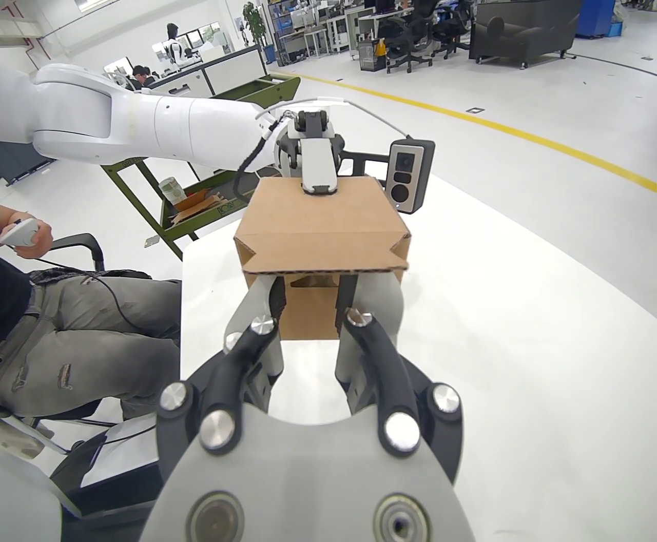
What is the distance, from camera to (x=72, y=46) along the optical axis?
340.2 centimetres

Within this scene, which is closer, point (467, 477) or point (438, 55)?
point (467, 477)

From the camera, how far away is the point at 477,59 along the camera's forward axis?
2.339 meters

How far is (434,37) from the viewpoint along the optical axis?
257.6cm

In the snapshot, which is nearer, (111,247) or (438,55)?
(111,247)

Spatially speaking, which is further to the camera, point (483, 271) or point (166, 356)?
point (166, 356)

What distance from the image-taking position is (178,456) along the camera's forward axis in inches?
2.19

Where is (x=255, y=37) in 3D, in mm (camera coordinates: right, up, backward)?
(-1063, 3558, -3794)

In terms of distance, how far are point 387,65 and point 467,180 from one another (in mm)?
2336

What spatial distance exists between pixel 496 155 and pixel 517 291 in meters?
1.508

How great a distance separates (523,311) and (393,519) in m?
0.370

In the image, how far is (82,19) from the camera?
10.706 ft

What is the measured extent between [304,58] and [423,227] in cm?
490.6

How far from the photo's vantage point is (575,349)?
0.261m

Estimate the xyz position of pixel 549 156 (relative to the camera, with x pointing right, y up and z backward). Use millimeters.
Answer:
(1329, 580, -1319)

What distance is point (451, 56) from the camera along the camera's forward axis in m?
2.722

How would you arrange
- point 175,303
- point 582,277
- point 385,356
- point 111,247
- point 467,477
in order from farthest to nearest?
point 111,247 > point 175,303 > point 582,277 > point 467,477 > point 385,356

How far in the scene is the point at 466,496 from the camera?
0.208m

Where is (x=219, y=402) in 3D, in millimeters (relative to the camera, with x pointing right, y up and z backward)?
(-27, -38, -62)

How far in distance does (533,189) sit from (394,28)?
2.546 m

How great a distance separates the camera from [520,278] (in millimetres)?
339

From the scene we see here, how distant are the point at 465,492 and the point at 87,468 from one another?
0.791 m

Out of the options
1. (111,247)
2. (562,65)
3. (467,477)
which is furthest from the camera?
(562,65)
